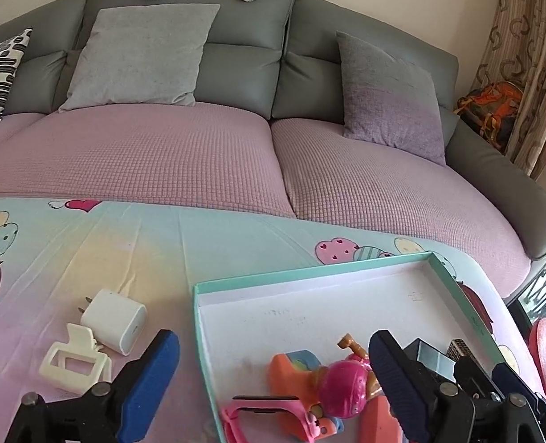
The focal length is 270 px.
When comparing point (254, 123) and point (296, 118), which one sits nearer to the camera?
point (254, 123)

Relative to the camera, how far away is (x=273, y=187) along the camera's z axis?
0.451 m

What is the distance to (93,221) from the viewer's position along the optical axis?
271 millimetres

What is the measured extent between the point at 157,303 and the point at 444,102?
1.259m

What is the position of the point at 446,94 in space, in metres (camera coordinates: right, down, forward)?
(0.745, -0.588, 0.926)

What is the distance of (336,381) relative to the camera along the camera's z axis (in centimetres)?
13.9

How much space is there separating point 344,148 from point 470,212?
35.7cm

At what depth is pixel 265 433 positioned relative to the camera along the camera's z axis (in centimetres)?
14.6

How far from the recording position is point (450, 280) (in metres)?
0.279

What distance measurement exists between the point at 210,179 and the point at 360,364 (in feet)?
1.103

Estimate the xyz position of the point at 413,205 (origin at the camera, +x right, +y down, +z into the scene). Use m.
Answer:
(0.269, -0.038, 0.480)

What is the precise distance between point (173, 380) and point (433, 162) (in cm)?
91.8

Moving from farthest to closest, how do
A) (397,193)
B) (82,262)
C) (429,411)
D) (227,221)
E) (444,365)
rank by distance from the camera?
1. (397,193)
2. (227,221)
3. (82,262)
4. (444,365)
5. (429,411)

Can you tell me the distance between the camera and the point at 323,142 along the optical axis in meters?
0.638

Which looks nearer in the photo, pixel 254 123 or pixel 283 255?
pixel 283 255

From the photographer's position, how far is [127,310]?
0.180 meters

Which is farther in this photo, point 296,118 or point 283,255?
point 296,118

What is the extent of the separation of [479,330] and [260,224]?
295mm

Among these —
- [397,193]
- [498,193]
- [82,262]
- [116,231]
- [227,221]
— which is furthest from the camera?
[498,193]

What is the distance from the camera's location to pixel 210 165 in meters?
0.433

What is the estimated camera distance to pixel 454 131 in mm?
938

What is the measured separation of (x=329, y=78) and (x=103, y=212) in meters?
0.776

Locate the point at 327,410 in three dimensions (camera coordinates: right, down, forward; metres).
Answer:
(0.035, 0.117, 0.139)
